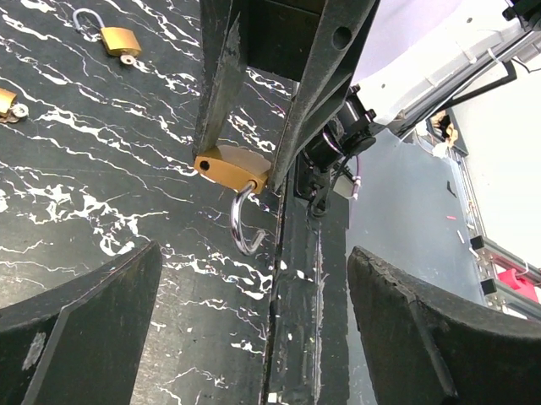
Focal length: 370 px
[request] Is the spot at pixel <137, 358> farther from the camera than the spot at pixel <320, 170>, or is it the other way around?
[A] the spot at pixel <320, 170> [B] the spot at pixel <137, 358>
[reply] [A] the spot at pixel <320, 170>
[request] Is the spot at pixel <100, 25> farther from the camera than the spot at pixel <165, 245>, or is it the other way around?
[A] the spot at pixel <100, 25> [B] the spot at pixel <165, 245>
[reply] [A] the spot at pixel <100, 25>
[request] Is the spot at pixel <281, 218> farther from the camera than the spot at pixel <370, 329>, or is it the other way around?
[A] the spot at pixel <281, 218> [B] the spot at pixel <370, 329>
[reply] [A] the spot at pixel <281, 218>
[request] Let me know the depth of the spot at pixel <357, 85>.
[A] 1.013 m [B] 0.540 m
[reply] [B] 0.540 m
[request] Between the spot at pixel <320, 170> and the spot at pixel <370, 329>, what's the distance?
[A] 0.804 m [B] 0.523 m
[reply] [B] 0.523 m
